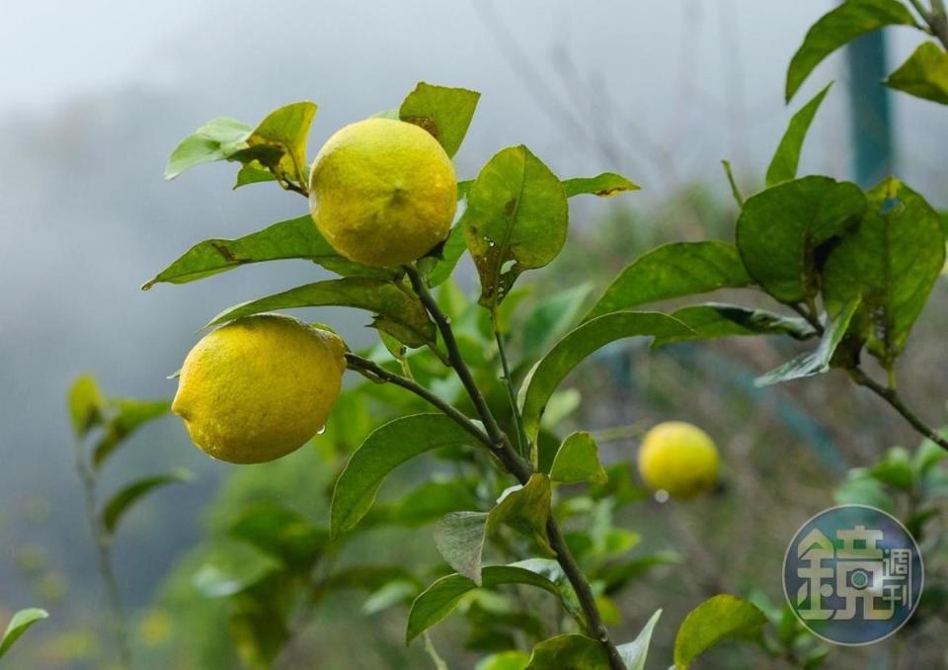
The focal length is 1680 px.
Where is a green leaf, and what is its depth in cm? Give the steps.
Position in the image: (260, 252)
Edge pixels: (143, 286), (390, 272)
Apparent span = √((390 − 143)² + (286 − 272)²) = 247 px
Actual span ≈ 10.3 cm
Distance = focal length × actual span ÷ apparent span = 1680 × 10.3 ÷ 247 = 70.1 cm
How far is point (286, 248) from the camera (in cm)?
70.1
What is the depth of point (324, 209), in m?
0.66
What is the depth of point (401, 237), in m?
0.65
